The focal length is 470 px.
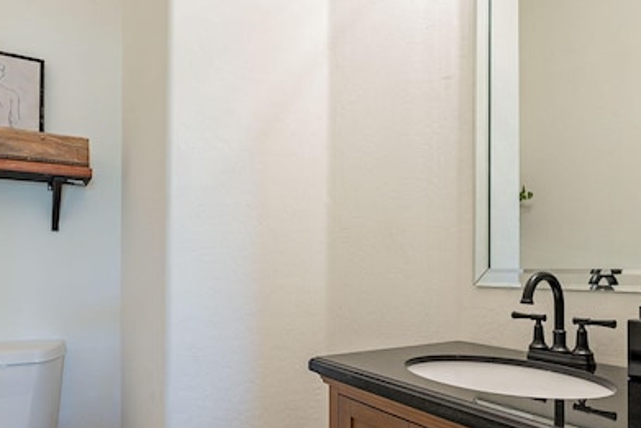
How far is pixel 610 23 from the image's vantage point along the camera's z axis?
44.3 inches

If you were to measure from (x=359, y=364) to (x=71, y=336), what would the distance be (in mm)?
1310

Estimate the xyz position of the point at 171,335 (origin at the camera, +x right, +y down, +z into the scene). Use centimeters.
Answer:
(-42, 35, 127)

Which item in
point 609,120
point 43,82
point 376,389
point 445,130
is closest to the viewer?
point 376,389

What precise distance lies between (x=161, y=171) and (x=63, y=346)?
779mm

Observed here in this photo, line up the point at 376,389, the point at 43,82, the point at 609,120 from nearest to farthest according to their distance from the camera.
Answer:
the point at 376,389 < the point at 609,120 < the point at 43,82

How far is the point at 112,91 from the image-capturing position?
1935 millimetres

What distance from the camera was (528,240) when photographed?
1206 millimetres

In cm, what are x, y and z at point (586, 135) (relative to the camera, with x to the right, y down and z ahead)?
(61, -17, 114)

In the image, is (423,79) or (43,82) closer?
(423,79)

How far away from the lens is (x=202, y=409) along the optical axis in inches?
50.9

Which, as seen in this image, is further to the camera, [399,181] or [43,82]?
[43,82]

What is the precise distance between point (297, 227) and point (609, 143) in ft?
2.83

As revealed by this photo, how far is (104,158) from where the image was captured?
189cm

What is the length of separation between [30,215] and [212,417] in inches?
41.7

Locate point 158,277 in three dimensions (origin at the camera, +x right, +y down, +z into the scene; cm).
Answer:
(-49, 20, 137)

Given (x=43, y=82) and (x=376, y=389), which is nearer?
(x=376, y=389)

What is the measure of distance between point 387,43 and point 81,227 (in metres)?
1.32

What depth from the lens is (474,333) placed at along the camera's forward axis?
1.27m

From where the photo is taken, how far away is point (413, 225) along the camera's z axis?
57.3 inches

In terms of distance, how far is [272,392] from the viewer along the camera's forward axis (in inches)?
56.0

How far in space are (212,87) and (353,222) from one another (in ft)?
1.98

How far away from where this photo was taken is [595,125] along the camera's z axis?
3.69 feet
